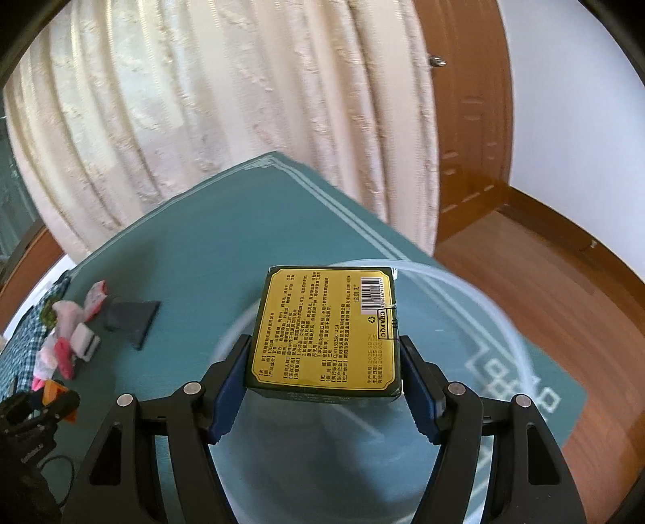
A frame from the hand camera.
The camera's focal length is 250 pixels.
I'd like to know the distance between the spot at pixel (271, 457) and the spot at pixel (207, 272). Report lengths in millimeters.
238 mm.
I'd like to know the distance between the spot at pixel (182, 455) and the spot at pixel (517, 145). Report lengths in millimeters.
1848 mm.
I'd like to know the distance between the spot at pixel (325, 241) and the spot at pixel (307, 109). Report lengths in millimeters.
435 mm.
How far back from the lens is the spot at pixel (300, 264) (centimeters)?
27.4 cm.
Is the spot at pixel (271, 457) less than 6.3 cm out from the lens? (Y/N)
N.
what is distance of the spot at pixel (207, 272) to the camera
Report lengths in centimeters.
29.9 cm.
